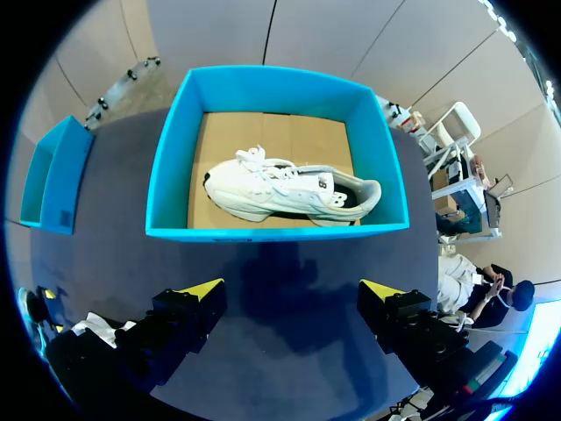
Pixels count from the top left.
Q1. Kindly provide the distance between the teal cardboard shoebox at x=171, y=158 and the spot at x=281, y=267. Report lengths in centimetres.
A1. 26.8

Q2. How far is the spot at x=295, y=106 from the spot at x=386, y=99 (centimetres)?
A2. 185.9

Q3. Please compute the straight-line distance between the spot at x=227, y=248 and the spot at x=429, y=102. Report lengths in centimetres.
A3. 230.5

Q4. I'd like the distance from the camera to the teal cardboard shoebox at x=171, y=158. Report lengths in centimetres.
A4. 22.6

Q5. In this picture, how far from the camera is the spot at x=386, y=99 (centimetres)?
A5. 154.2

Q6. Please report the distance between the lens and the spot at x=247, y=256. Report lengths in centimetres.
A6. 32.6

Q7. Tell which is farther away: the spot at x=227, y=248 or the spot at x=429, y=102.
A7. spot at x=429, y=102

